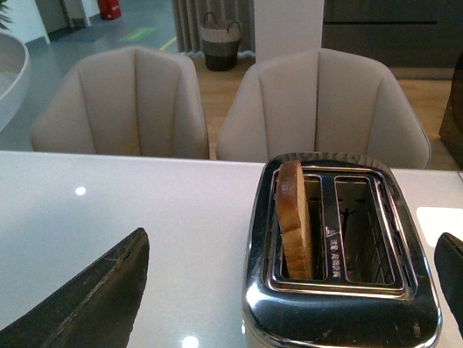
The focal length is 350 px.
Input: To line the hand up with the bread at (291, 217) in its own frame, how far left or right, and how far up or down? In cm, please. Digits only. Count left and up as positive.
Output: (-1.5, -11.6)
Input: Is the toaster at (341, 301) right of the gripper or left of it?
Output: right
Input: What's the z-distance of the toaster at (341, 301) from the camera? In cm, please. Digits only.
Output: 25.6
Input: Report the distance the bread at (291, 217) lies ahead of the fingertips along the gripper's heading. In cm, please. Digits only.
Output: 15.5
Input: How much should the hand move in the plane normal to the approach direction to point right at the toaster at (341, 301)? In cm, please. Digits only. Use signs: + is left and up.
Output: (-5.0, -14.7)
